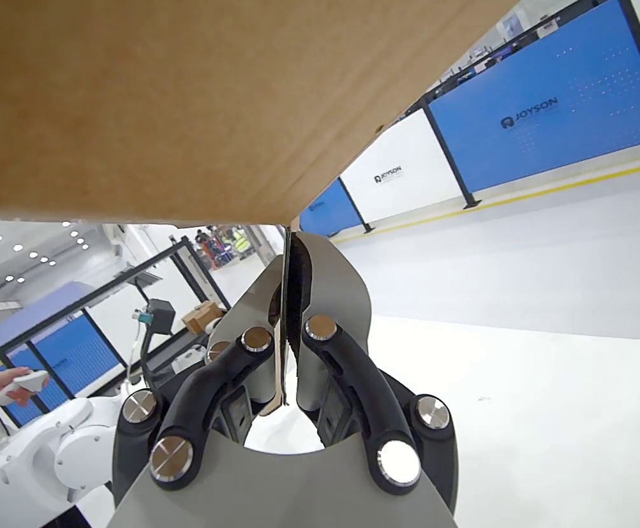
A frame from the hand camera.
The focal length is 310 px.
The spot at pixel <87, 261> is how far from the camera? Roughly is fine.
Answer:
The camera is 403 cm from the spot at pixel <87, 261>.
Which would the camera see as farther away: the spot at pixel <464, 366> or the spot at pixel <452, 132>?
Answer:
Probably the spot at pixel <452, 132>.
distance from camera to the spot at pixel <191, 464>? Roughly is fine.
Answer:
The depth is 5 cm.
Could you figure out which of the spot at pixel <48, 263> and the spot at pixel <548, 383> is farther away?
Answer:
The spot at pixel <48, 263> lies farther out.
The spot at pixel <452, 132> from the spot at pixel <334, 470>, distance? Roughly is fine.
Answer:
My estimate is 316 cm.
